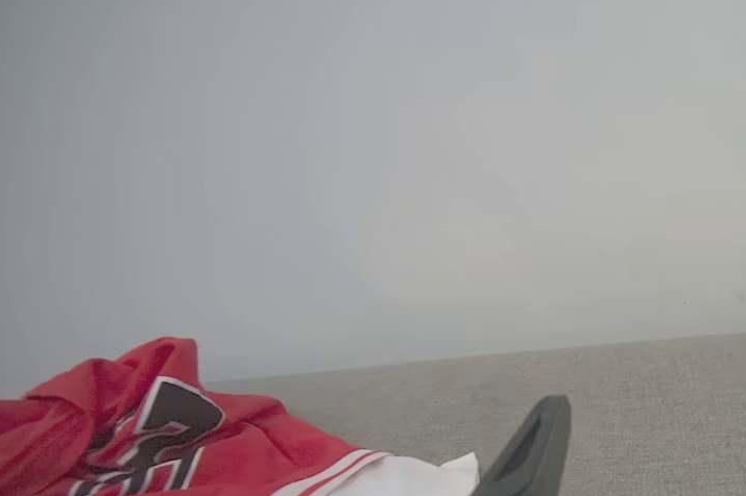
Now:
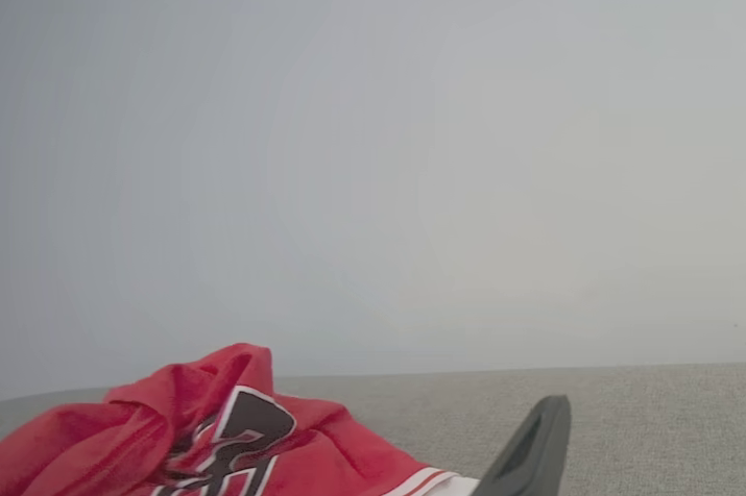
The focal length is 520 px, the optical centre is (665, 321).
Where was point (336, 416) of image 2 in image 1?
[270, 410]
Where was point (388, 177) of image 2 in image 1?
[320, 169]
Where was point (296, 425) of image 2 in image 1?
[225, 418]
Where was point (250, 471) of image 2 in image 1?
[176, 462]
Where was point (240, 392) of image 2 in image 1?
[162, 382]
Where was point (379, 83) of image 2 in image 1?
[303, 72]
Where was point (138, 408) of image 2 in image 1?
[55, 404]
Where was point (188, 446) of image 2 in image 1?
[108, 439]
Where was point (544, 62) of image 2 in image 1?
[473, 44]
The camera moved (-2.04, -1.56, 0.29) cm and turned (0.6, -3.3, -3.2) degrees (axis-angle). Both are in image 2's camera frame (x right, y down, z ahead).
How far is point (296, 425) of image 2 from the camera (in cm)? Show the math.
In image 1: (225, 418)
Lens distortion: too large to triangulate
Depth by eye: about 27.3 cm
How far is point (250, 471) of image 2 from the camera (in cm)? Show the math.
In image 1: (176, 462)
Lens distortion: too large to triangulate
Depth by eye: about 23.8 cm
